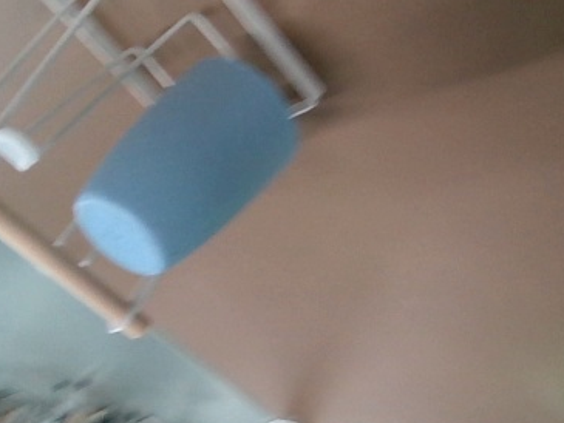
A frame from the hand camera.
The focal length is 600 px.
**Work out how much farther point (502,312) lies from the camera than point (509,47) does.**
I'd say 178 millimetres.

